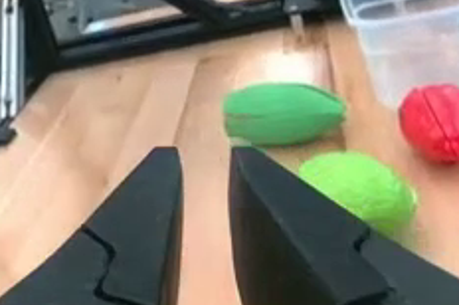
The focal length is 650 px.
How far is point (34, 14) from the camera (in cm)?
77.3
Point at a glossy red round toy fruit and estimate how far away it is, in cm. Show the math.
Location: (440, 117)
Edges: (442, 86), (442, 163)
Apparent span = 163 − 86 = 77 px
True span ≈ 5.0 cm
Distance = focal length × true span / apparent span = 650 × 5.0 / 77 = 42.2 cm
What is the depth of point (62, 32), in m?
0.87
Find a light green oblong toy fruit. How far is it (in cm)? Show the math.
Location: (347, 175)
Edges: (318, 156), (411, 217)
Apparent span = √((411 − 318)² + (217 − 156)²) = 111 px
True span ≈ 5.8 cm
Distance = focal length × true span / apparent span = 650 × 5.8 / 111 = 34.0 cm
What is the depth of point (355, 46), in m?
0.61
